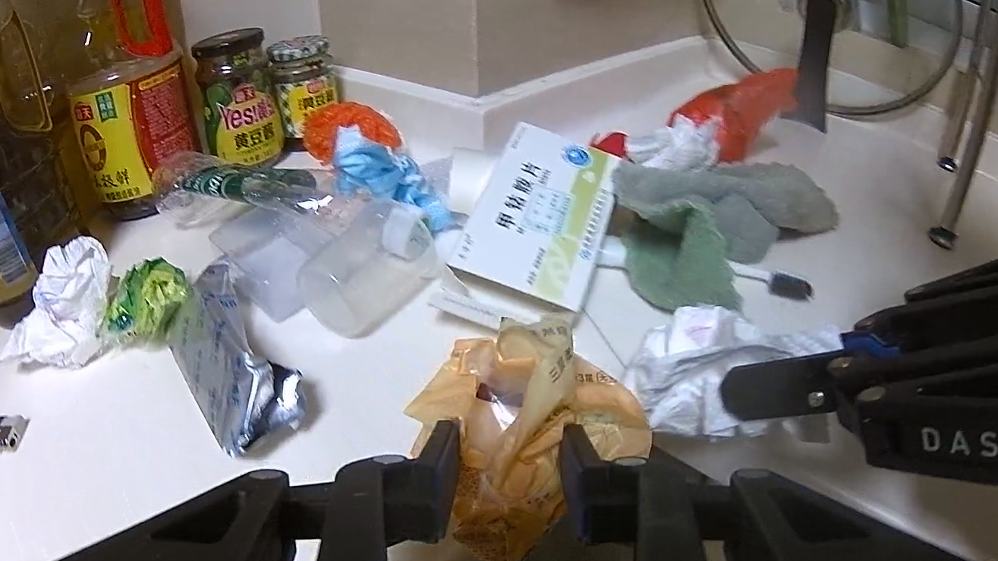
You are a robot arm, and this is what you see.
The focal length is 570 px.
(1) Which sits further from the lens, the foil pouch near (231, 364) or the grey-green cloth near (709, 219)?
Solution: The grey-green cloth
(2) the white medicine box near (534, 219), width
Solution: 2.8 inches
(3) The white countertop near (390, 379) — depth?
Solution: 10.7 inches
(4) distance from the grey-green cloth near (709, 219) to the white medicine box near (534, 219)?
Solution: 3.6 inches
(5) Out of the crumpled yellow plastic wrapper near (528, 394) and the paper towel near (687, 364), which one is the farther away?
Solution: The paper towel
